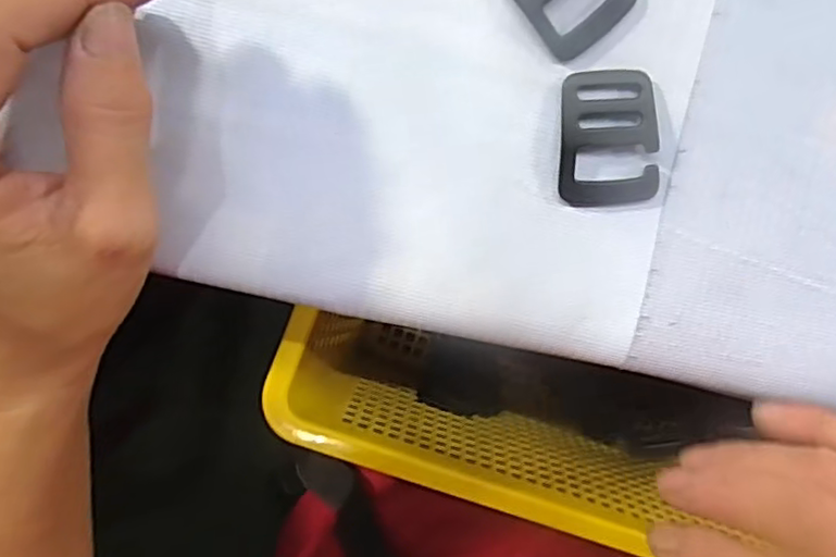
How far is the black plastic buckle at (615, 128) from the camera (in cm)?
21.3
